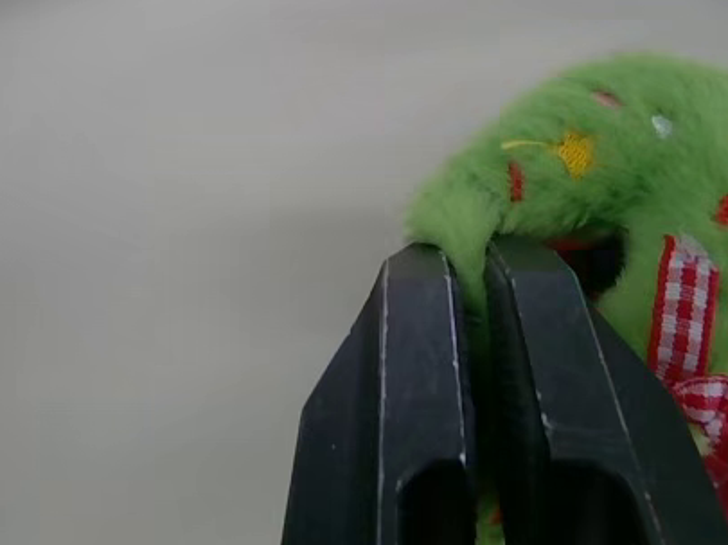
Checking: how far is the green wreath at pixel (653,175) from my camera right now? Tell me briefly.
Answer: Approximately 9.7 centimetres.
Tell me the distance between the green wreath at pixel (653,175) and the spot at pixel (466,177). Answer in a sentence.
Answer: I'd say 2.6 centimetres.
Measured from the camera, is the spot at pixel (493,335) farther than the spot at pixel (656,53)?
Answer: No
